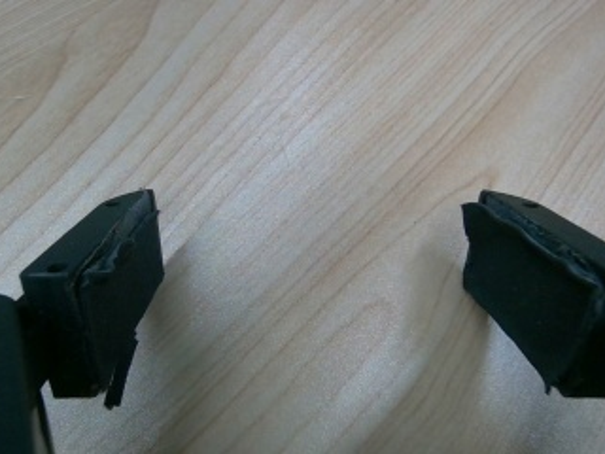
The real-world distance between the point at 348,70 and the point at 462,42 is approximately 41 millimeters.
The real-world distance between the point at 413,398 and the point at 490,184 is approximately 62 millimeters.
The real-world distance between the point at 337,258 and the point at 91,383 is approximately 61 millimeters.
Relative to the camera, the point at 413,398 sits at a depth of 91 millimeters.
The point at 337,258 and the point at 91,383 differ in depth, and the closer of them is the point at 91,383.
